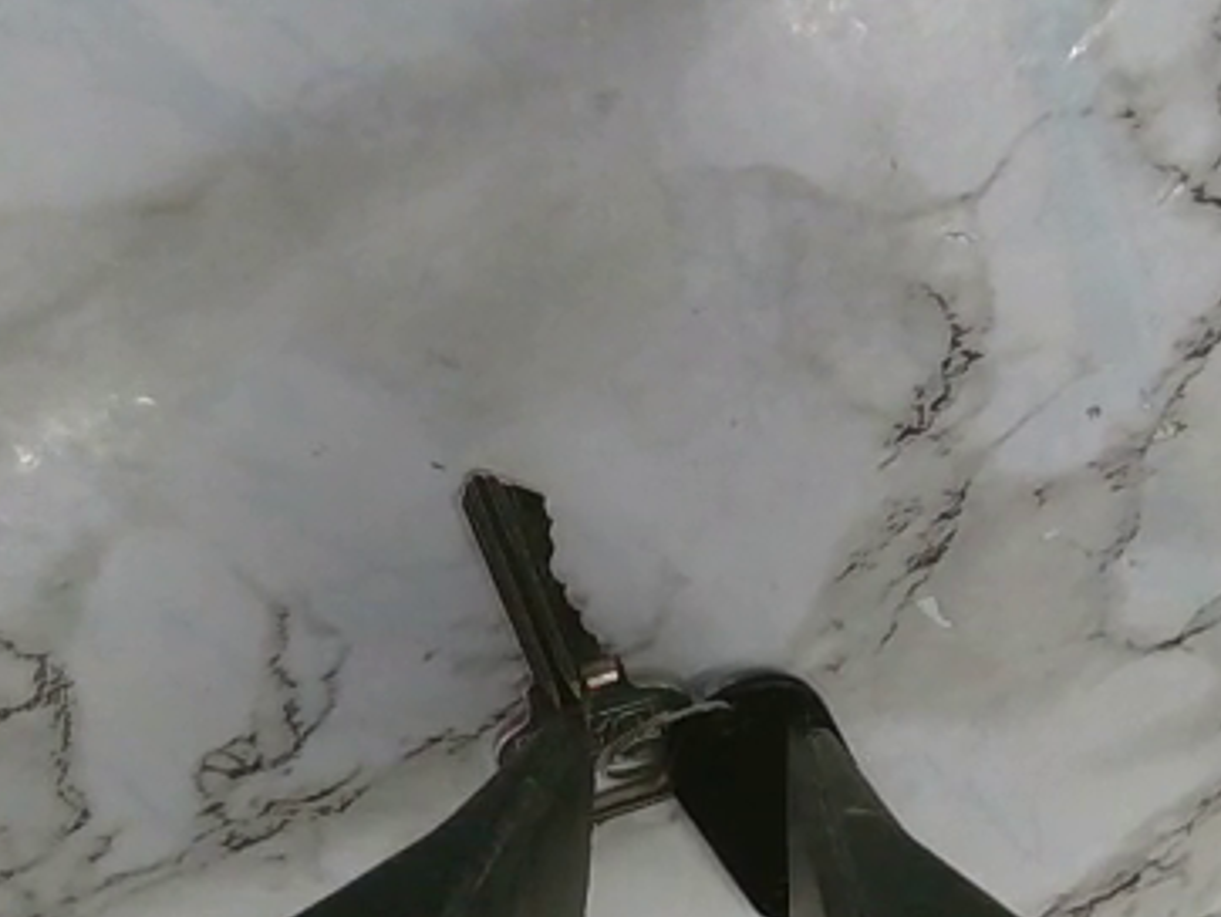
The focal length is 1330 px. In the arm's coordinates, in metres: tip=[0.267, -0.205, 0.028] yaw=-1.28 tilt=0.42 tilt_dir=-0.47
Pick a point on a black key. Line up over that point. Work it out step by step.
Black key: pixel (537, 595)
Spot straight below the gripper: (663, 702)
Error right in the picture ≈ -0.014 m
Error up in the picture ≈ 0.018 m
Picture right, in the arm's axes = (cos(yaw), sin(yaw)) = (cos(-1.28), sin(-1.28)) = (0.287, -0.958)
Picture up, in the arm's axes = (-sin(yaw), cos(yaw)) = (0.958, 0.287)
Move = error right * picture right + error up * picture up = -0.014 * (0.287, -0.958) + 0.018 * (0.958, 0.287) = (0.013, 0.019) m
Goal = tip + move = (0.267, -0.205) + (0.013, 0.019) = (0.280, -0.186) m
Length of the move = sqrt(0.013^2 + 0.019^2) = 0.023 m
Lined up before the move (within 0.02 m)? 0.023 >= 0.02, so no
